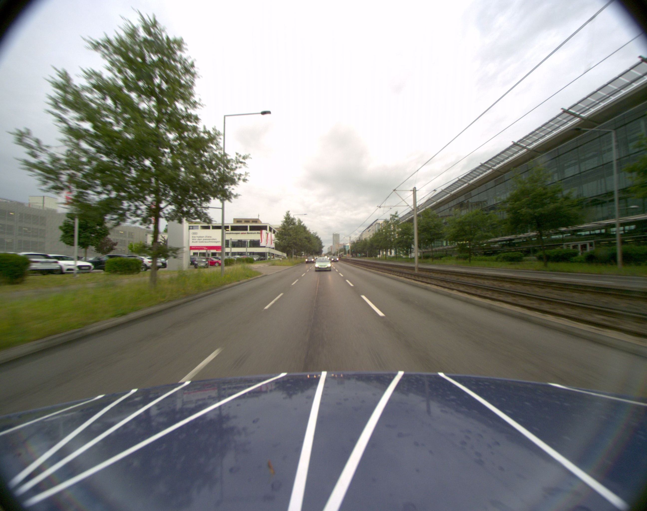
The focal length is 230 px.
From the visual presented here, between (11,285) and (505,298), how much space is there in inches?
807

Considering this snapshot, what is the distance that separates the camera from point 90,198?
7950 mm

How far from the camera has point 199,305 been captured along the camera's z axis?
8327mm

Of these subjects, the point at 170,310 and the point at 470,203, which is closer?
the point at 170,310

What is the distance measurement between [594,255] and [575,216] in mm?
7511

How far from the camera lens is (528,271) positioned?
2354 centimetres

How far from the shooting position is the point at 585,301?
7.26m

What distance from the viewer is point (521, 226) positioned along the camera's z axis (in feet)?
74.9

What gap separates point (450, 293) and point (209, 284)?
1157 cm

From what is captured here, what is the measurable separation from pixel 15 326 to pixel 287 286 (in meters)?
9.40

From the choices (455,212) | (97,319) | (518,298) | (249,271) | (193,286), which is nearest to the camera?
(97,319)

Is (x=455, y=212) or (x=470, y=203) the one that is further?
(x=470, y=203)

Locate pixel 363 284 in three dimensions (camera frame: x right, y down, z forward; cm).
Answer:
(218, 149, 1275)

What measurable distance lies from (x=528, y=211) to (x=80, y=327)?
29.9 metres

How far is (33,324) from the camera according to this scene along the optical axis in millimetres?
4724

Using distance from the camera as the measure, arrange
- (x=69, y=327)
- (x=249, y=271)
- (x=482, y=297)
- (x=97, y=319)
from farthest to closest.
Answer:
(x=249, y=271) → (x=482, y=297) → (x=97, y=319) → (x=69, y=327)

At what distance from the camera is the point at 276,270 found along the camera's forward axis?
89.9 ft

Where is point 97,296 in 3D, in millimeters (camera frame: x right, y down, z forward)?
(-6956, 1170, 6945)

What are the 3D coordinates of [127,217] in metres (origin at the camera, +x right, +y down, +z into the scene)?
(-7.42, -1.54, 8.55)

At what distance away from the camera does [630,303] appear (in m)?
6.73

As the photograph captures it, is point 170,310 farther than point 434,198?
No

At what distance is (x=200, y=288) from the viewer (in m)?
10.6

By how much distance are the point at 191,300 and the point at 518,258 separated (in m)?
42.5
